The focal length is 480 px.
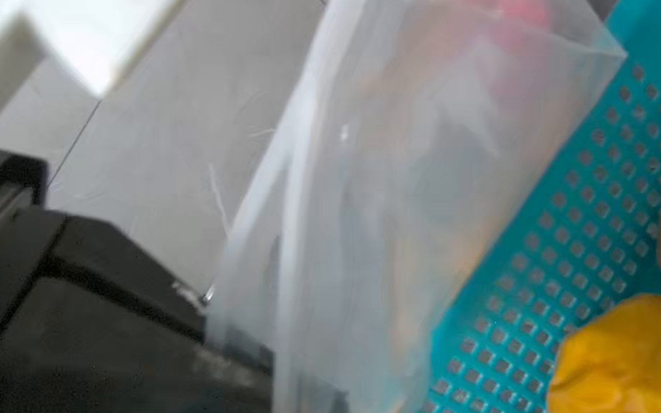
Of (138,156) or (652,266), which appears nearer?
(652,266)

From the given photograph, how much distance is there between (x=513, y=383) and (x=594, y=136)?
0.116 metres

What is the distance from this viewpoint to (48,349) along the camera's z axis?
0.085 meters

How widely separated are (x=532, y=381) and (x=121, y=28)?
24.5 centimetres

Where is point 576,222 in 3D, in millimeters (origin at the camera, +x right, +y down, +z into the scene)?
(114, 7, 221)

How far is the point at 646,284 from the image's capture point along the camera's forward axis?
0.813 ft

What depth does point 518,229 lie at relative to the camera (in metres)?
0.207

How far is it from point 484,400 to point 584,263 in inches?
3.07

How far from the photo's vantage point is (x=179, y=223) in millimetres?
566

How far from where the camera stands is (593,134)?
209 millimetres

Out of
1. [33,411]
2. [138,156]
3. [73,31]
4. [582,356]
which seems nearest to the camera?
[73,31]

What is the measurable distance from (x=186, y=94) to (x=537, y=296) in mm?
416

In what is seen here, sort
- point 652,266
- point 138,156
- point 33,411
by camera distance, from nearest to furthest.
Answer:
point 33,411, point 652,266, point 138,156

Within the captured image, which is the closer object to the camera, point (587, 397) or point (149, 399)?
point (149, 399)

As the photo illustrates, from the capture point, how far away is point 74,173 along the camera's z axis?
49.2 cm

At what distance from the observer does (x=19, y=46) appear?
0.203 ft

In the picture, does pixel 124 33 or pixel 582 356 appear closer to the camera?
pixel 124 33

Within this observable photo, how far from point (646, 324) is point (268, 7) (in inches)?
18.14

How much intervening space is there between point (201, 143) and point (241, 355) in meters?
0.467

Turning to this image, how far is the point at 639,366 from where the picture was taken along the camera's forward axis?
0.640ft

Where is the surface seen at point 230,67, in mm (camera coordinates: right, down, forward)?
(-112, -145, 532)

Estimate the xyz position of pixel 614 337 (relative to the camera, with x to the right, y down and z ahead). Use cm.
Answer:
(12.2, 5.2, 20.6)

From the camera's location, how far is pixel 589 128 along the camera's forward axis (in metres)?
0.207
